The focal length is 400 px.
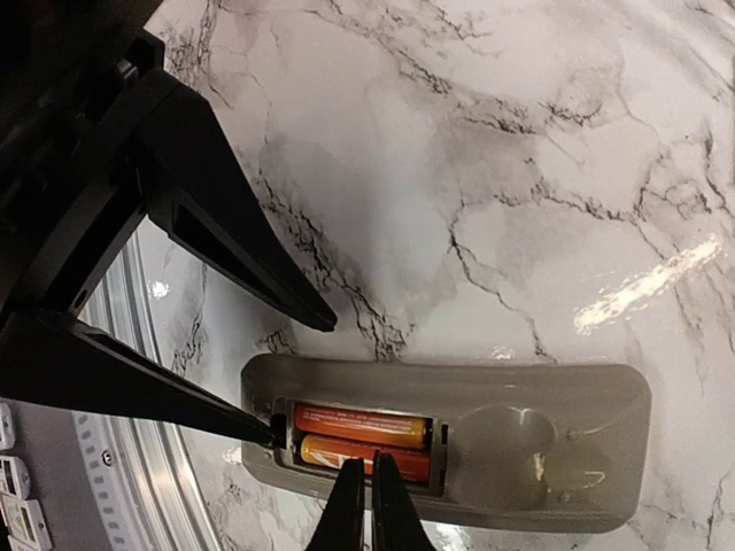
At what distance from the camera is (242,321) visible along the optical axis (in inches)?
6.27

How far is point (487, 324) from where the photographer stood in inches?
4.61

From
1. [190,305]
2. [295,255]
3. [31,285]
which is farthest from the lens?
[190,305]

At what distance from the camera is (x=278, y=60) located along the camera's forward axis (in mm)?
174

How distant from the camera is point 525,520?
8.6cm

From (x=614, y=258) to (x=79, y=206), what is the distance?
14.2 centimetres

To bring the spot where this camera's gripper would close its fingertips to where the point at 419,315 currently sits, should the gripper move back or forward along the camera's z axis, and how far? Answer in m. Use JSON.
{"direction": "forward", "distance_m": 0.033}

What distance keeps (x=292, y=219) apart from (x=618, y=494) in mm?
145

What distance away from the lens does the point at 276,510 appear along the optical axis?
0.141 m

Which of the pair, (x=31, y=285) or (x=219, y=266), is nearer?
(x=31, y=285)

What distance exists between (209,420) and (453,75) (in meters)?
0.140

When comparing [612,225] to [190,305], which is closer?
[612,225]

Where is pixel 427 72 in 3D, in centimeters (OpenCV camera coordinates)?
(2.7, -7.7, 13.8)

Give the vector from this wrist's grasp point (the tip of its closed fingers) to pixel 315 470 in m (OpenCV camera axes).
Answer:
(-0.016, 0.010, 0.019)

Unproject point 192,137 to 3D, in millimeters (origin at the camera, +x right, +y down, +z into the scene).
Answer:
(-39, -32, 84)

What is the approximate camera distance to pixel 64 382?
67mm

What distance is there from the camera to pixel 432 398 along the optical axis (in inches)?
4.00

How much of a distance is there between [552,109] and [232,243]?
110 millimetres

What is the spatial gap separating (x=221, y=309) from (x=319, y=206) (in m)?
0.064

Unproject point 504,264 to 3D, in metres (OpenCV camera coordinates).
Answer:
(0.045, -0.003, 0.117)

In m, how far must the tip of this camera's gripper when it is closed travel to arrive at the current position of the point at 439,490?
0.021

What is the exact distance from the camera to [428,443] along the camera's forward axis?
0.101 meters

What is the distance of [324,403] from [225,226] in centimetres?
6.0

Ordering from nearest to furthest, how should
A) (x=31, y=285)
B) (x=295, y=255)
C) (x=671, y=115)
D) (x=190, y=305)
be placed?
(x=31, y=285), (x=671, y=115), (x=295, y=255), (x=190, y=305)

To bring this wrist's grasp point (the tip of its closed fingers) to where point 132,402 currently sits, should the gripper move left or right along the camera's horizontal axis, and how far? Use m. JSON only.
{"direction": "left", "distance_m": 0.054}

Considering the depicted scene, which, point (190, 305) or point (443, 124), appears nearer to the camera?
point (443, 124)

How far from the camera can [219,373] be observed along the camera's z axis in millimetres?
162
